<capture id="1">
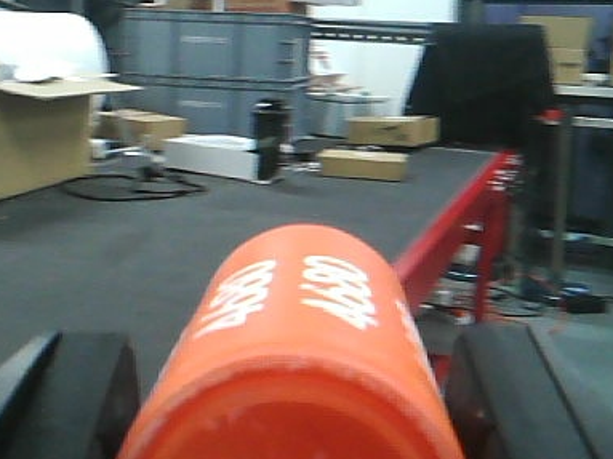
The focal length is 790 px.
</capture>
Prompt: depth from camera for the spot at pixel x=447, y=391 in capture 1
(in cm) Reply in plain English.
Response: Relative to the camera, the spot at pixel x=447, y=391 in capture 1 sits at a depth of 11.0 centimeters.

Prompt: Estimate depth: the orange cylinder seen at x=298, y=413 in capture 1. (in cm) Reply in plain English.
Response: The orange cylinder seen at x=298, y=413 in capture 1 is at a depth of 9.6 centimeters.

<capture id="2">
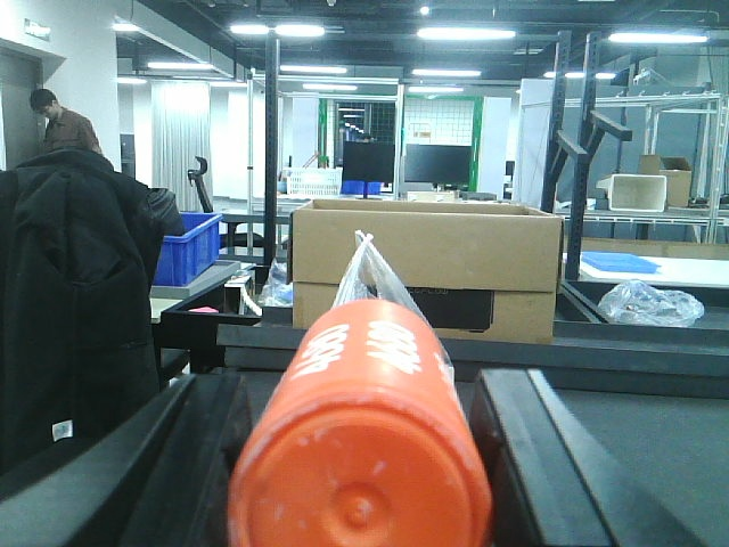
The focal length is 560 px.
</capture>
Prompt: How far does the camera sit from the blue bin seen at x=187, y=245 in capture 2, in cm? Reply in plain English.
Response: The depth of the blue bin seen at x=187, y=245 in capture 2 is 156.1 centimeters.

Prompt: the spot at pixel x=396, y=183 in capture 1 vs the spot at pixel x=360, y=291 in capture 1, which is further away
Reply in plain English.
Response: When the spot at pixel x=396, y=183 in capture 1 and the spot at pixel x=360, y=291 in capture 1 are compared by camera distance, the farther is the spot at pixel x=396, y=183 in capture 1.

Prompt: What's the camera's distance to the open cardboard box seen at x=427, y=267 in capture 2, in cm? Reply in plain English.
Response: The distance between the lens and the open cardboard box seen at x=427, y=267 in capture 2 is 94.9 centimeters.

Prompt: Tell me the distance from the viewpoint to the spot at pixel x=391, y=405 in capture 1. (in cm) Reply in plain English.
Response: The distance from the camera to the spot at pixel x=391, y=405 in capture 1 comes out to 9.5 centimeters.

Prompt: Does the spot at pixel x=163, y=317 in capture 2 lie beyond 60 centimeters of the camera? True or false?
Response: True

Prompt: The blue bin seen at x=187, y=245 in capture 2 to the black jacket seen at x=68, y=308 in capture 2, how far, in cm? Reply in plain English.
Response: The straight-line distance between the blue bin seen at x=187, y=245 in capture 2 and the black jacket seen at x=68, y=308 in capture 2 is 58.5 centimeters.

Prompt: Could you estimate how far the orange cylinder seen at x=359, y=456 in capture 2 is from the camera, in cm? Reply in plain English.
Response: The camera depth at the orange cylinder seen at x=359, y=456 in capture 2 is 8.1 centimeters.

